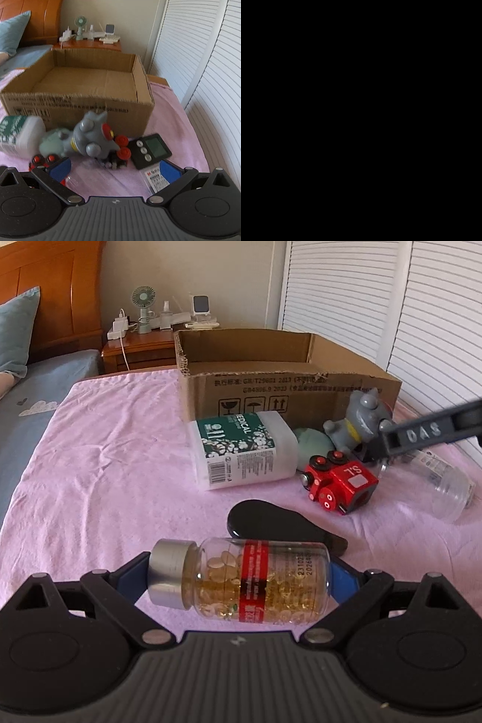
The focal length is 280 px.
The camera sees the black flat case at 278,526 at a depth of 19 cm.
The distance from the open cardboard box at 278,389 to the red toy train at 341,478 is 10 cm.
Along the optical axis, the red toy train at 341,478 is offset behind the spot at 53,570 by 5 cm.
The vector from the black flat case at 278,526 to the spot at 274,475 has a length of 5 cm.
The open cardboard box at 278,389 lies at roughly 25 cm from the camera.
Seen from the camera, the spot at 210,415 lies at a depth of 25 cm.
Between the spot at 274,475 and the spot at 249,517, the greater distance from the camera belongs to the spot at 274,475.
